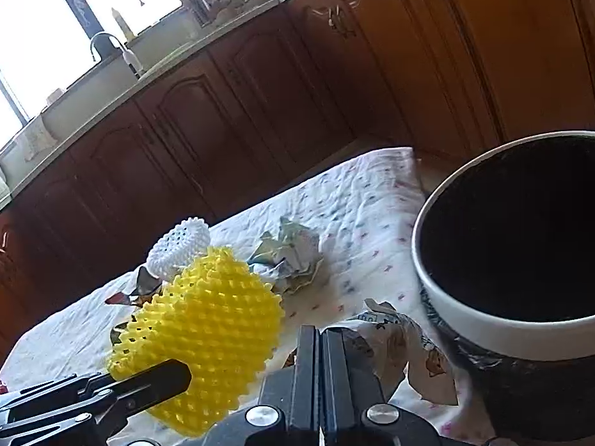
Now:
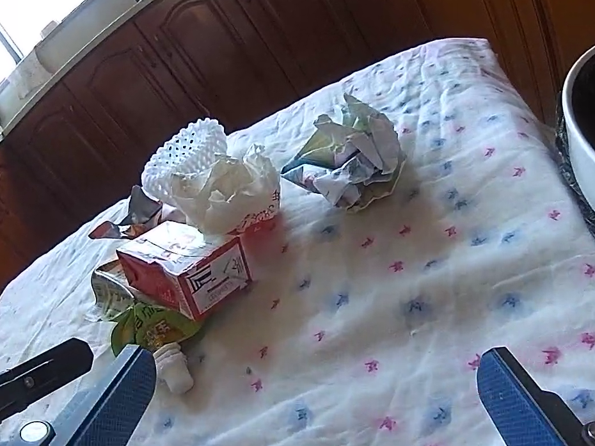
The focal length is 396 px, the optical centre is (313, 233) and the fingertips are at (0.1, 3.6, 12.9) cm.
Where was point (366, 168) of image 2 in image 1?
[289, 269]
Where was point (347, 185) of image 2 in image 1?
[277, 279]
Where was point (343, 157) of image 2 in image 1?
[277, 261]
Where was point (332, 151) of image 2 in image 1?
[271, 255]
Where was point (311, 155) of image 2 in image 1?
[259, 257]
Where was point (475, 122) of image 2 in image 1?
[374, 229]
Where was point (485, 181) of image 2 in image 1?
[368, 275]
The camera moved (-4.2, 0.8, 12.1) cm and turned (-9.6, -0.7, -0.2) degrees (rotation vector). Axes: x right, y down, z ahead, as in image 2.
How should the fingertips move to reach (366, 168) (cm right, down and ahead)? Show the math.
Match in image 1: (289, 269)
Lens distortion: small
With the camera's turn undone = (289, 269) rotated by (9.6, 0.7, 0.2) degrees = (294, 202)
Parallax in x = 294 - 366 = -72 px
Pixels from centre = 294 - 313 = -19 px
Depth = (focal length * move right - pixels from centre * move ahead) / parallax = (396 * (-4.2) - (-19) * 12.1) / (-72) = (-1663.2 - (-229.9)) / (-72) = -1433.3 / (-72) = 19.9 cm
Right of the camera = (x - centre x) * depth / focal length = (366 - 313) * 19.9 / 396 = 2.7 cm
Down from the camera = (y - centre y) * depth / focal length = (168 - 233) * 19.9 / 396 = -3.3 cm
Offset = (right, down, depth) - fingertips = (2.7, -3.3, 19.9) - (0.1, 3.6, 12.9) = (2.6, -6.9, 7.0) cm
Between the fingers? no
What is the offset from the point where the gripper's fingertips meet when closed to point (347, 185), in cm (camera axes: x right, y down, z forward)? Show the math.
Match in image 1: (277, 279)
Lens distortion: small
With the camera's turn undone = (277, 279) rotated by (9.6, 0.7, 0.2) degrees = (282, 212)
Parallax in x = 282 - 347 = -65 px
Pixels from centre = 282 - 313 = -31 px
Depth = (focal length * move right - pixels from centre * move ahead) / parallax = (396 * (-4.2) - (-31) * 12.1) / (-65) = (-1663.2 - (-375.1)) / (-65) = -1288.1 / (-65) = 19.8 cm
Right of the camera = (x - centre x) * depth / focal length = (347 - 313) * 19.8 / 396 = 1.7 cm
Down from the camera = (y - centre y) * depth / focal length = (185 - 233) * 19.8 / 396 = -2.4 cm
Offset = (right, down, depth) - fingertips = (1.7, -2.4, 19.8) - (0.1, 3.6, 12.9) = (1.6, -6.0, 6.9) cm
Between the fingers? no
